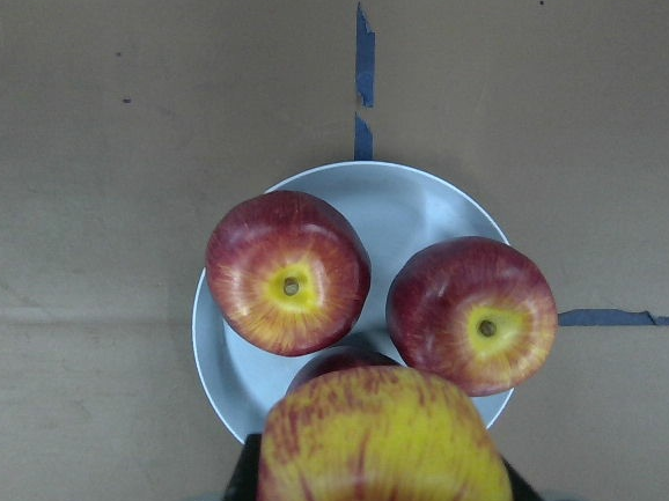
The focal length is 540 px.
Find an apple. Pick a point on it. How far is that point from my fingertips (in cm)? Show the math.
Where the fingertips would meet: pixel (366, 462), depth: about 16.0 cm
Apple: pixel (382, 452), depth: about 11.5 cm
Ahead = object depth - fingertip depth = 11.5 - 16.0 = -4.5 cm
Right of the fingertips: about 0.0 cm
Down from the fingertips: about -1.9 cm
Distance = sqrt(ahead^2 + right^2 + down^2) = sqrt((-4.5)^2 + 0.0^2 + (-1.9)^2) = 4.9 cm
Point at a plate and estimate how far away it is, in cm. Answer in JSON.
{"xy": [401, 204], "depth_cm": 29.1}
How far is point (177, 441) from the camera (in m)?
0.317
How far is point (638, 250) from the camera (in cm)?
30.9
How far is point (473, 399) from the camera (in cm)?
29.7
